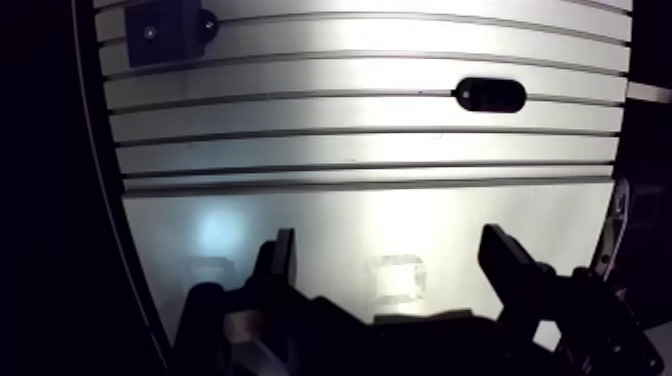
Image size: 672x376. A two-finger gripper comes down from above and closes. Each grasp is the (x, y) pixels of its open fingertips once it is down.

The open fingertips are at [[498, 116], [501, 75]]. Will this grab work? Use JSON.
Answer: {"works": true}

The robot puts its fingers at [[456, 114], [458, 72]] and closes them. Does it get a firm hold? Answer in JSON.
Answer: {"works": false, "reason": "slips"}

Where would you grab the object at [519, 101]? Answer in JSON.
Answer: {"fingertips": [[497, 124], [500, 66]]}

